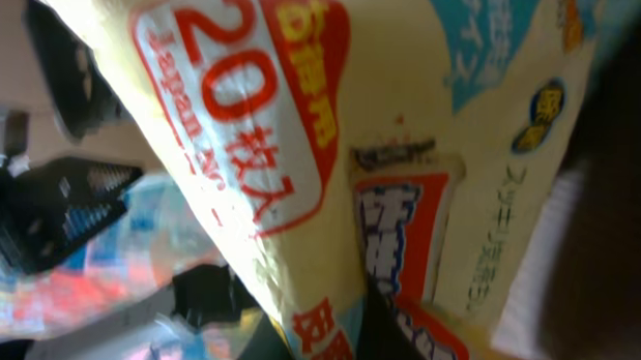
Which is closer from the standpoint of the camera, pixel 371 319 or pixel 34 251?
pixel 371 319

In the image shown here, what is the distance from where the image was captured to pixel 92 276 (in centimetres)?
103.5

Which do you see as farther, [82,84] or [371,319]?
[82,84]

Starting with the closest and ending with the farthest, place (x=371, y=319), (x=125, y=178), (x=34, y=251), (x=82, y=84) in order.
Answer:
(x=371, y=319) → (x=34, y=251) → (x=125, y=178) → (x=82, y=84)

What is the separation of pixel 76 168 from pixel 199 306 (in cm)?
24.2

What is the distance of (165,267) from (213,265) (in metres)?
0.705

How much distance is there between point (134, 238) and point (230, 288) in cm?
73.7

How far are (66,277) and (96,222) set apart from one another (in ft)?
3.208

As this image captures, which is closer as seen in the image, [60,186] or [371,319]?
[371,319]

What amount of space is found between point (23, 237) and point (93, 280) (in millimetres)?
961

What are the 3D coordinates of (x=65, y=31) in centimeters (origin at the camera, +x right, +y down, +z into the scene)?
(-30.0, -17.5, 38.7)

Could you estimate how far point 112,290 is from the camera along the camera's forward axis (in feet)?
3.479

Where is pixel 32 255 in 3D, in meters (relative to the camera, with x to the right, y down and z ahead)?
(-0.222, 0.058, 0.253)

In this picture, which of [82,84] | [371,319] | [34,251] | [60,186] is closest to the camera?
[371,319]

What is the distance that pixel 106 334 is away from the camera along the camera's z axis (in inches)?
17.42

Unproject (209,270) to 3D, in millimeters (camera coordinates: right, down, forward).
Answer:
(-170, 139, 511)

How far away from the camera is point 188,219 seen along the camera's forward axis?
3.651 ft

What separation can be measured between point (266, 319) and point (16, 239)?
285 millimetres

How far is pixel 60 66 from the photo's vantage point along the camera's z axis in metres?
0.396

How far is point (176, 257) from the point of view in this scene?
43.96 inches

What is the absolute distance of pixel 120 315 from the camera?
46.3 centimetres

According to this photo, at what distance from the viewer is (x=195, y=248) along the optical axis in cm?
113.2

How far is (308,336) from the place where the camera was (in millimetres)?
64
